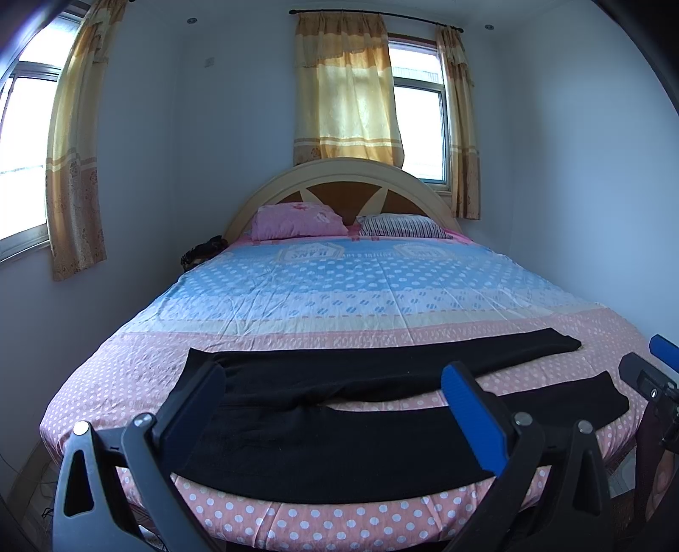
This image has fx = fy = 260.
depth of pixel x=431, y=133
about 1831 millimetres
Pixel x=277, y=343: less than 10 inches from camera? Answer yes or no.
no
